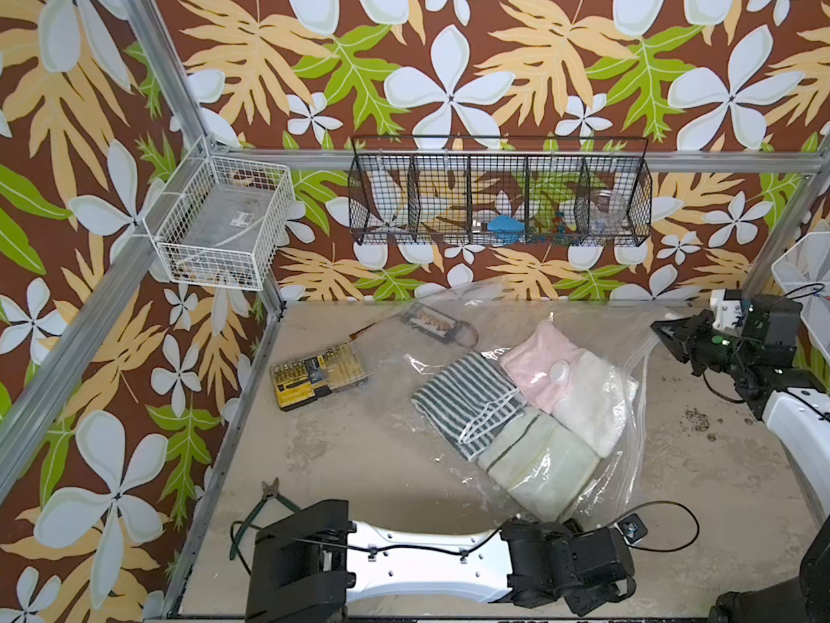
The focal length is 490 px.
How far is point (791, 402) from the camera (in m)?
0.58
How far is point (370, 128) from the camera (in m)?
0.92
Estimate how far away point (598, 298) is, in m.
1.27
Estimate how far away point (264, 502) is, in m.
0.91
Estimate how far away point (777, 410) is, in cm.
59.4
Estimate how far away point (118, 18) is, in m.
0.73
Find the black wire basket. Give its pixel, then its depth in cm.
(421, 191), 99.4 cm
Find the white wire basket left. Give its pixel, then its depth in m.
(213, 216), 0.890 m
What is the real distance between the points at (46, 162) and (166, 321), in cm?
29.8
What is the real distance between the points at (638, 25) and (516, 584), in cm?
84.6
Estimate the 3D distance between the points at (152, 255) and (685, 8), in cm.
91.9
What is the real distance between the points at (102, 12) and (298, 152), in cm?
32.8
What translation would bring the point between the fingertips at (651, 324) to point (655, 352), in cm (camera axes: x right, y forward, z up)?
-0.1, -1.9, -4.8
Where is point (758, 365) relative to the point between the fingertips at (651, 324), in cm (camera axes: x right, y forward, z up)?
8.5, -17.5, -6.6
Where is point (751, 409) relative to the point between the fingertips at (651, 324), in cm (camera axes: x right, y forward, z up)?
6.5, -19.6, -12.3
